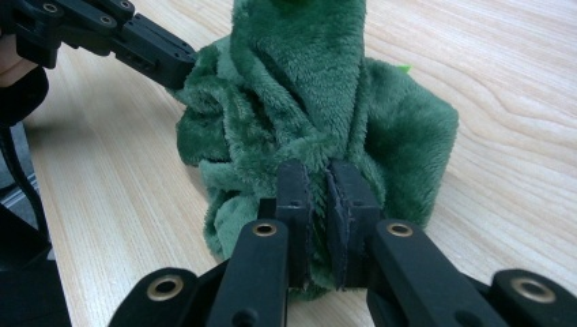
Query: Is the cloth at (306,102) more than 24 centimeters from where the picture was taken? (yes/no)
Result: no
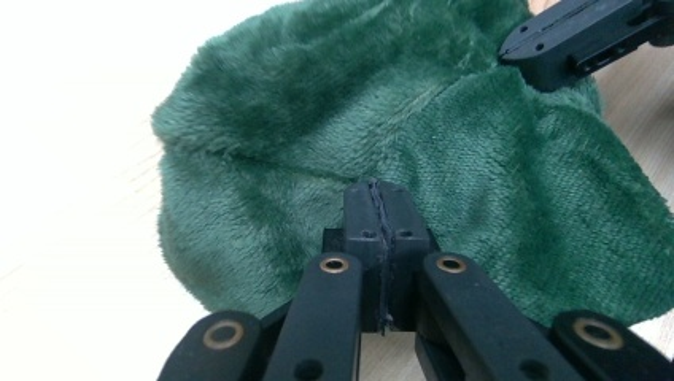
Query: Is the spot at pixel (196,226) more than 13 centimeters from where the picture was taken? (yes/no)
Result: no
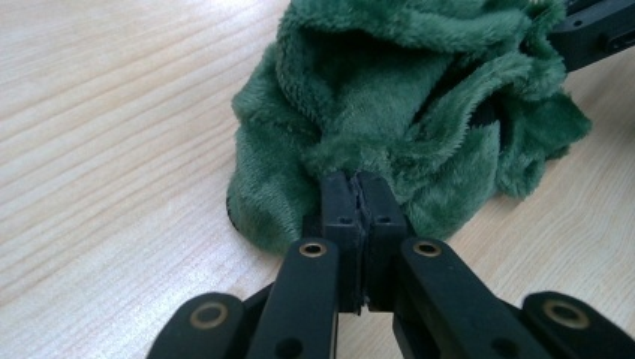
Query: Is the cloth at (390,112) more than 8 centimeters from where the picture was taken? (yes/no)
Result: yes
